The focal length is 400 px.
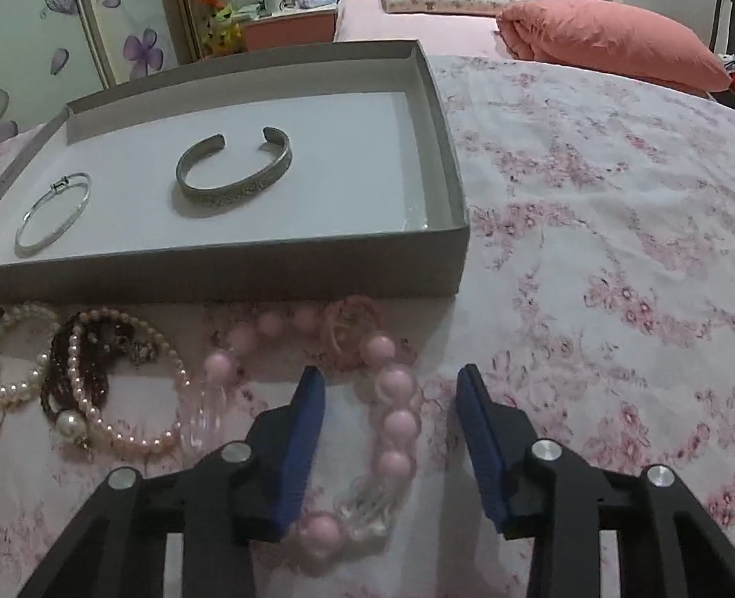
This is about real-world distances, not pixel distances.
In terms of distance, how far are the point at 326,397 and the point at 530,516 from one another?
0.080m

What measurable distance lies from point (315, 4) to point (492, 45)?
3.105 feet

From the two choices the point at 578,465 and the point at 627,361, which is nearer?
the point at 578,465

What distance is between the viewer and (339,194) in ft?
0.616

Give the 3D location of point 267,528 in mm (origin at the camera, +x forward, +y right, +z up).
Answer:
(66, -20, -44)

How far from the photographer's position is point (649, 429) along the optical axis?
0.108 metres

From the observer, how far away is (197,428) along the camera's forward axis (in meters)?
0.122

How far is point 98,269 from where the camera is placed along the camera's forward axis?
5.23 inches

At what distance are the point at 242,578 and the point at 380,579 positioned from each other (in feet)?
0.197

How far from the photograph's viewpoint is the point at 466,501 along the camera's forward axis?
105 mm

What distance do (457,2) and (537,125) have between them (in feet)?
5.155

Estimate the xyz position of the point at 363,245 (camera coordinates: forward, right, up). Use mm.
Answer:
(124, -1, 17)

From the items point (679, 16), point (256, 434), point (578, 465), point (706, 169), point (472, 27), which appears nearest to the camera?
point (578, 465)

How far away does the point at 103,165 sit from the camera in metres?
0.235

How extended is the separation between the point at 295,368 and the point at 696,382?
157 millimetres

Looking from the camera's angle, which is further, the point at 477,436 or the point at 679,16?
the point at 679,16

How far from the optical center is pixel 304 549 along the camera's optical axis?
0.100m

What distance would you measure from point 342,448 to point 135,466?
7.6cm

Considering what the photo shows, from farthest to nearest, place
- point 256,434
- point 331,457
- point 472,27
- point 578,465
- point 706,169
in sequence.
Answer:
point 472,27, point 706,169, point 331,457, point 256,434, point 578,465

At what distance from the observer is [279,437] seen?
3.44 inches

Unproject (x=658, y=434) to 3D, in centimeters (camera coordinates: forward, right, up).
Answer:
(10.7, 10.2, -5.0)

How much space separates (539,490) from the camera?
69mm

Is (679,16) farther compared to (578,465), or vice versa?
(679,16)
